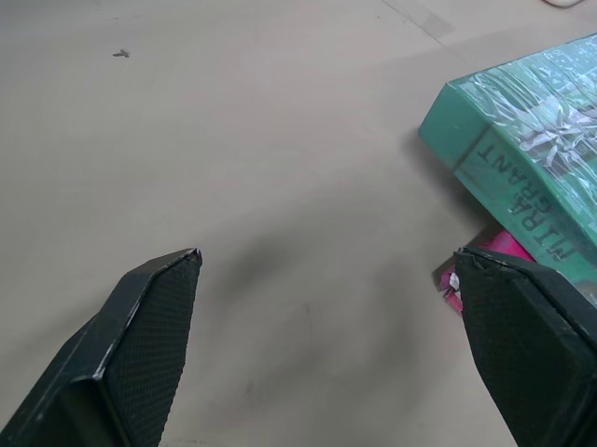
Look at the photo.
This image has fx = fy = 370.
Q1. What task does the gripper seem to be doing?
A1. reaching to pick up an item

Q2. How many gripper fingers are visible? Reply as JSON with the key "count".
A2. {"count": 2}

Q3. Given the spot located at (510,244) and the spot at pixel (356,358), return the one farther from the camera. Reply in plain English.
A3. Given the spot located at (510,244) and the spot at pixel (356,358), the farther one from the lens is the spot located at (510,244).

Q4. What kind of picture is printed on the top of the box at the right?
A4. a pale flower

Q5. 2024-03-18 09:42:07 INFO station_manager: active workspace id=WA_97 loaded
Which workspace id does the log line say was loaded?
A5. WA_97

